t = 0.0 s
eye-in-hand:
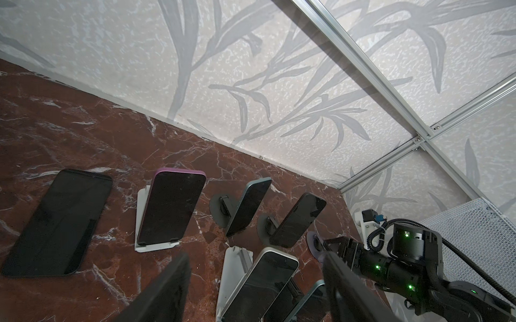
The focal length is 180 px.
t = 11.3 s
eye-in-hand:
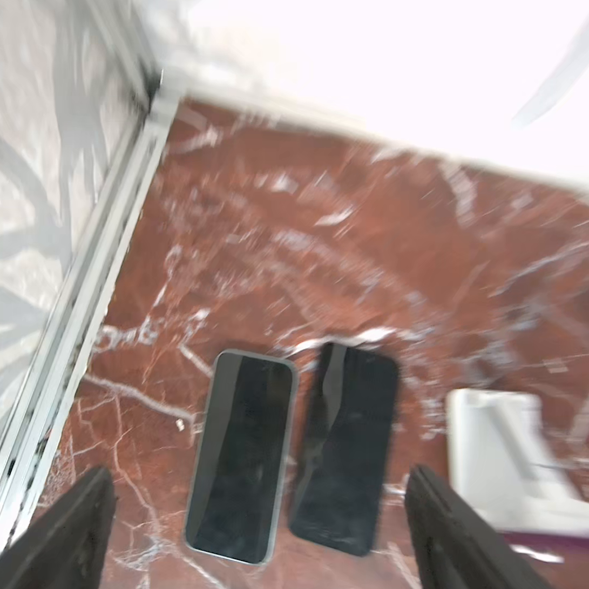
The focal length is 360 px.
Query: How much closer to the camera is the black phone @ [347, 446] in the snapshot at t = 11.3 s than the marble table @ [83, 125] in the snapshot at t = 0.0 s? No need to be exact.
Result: 2 in
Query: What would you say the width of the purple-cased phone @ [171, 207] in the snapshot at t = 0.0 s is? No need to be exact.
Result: 3 in
